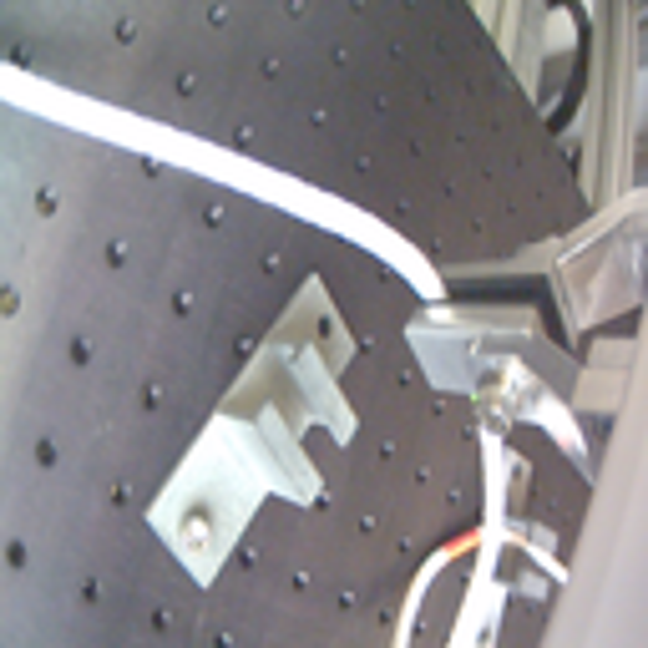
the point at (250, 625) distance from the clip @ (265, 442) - 6.1 cm
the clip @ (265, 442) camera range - 15.4 cm
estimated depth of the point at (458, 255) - 25.2 cm
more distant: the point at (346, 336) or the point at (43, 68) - the point at (346, 336)
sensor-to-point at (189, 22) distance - 17.1 cm
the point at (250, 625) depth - 17.9 cm
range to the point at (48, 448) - 14.3 cm
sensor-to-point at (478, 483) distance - 25.8 cm
